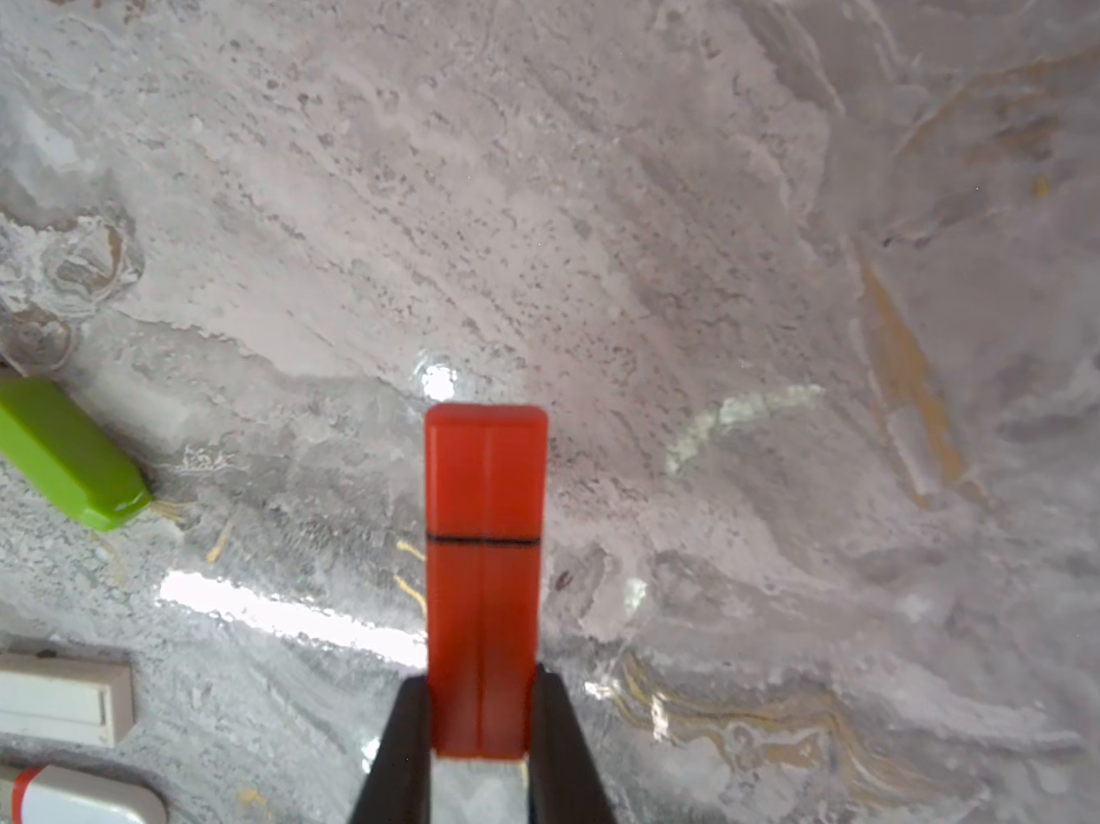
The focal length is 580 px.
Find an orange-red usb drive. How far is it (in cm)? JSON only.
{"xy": [487, 444], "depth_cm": 8.0}
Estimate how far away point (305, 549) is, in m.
0.151
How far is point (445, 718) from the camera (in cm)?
8.9
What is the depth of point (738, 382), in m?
0.131
